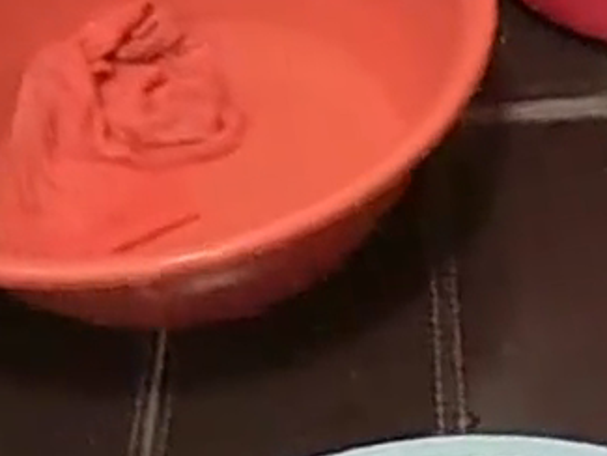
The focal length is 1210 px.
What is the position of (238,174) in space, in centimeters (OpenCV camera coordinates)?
(-3.7, -3.2, 73.3)

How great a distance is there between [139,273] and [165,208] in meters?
0.169

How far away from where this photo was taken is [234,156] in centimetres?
74.1

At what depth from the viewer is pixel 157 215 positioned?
70.5 cm

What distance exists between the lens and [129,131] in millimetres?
748

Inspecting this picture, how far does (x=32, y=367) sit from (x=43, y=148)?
133 millimetres

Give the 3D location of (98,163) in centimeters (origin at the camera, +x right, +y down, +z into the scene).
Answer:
(-11.7, -3.9, 73.0)

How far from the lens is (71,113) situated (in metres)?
0.751

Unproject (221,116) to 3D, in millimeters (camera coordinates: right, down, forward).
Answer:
(-49, -69, 757)

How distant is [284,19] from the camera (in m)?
0.765

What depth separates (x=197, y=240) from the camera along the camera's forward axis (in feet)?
2.234

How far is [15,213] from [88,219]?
0.038 m

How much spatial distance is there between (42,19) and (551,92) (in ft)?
1.086

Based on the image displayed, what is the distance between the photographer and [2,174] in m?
0.707

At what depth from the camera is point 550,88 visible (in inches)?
29.32

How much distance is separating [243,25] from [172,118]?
0.256ft

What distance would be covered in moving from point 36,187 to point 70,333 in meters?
0.091

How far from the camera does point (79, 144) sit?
742 mm
